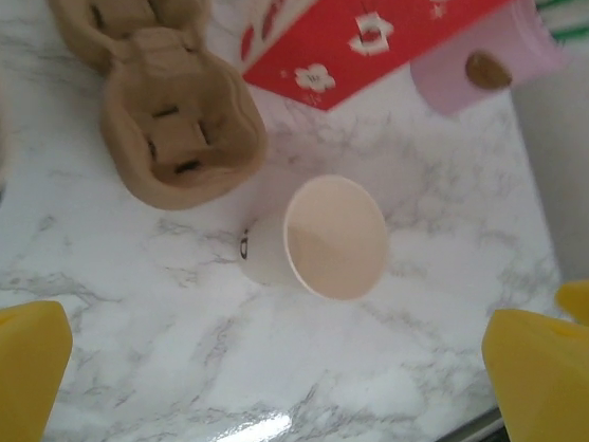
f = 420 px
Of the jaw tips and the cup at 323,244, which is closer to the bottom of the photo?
The jaw tips

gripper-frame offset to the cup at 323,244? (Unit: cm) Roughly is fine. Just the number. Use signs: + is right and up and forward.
[4, -14, 23]

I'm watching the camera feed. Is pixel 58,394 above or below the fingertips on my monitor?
Below

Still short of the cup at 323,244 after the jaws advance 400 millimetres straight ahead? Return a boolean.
False

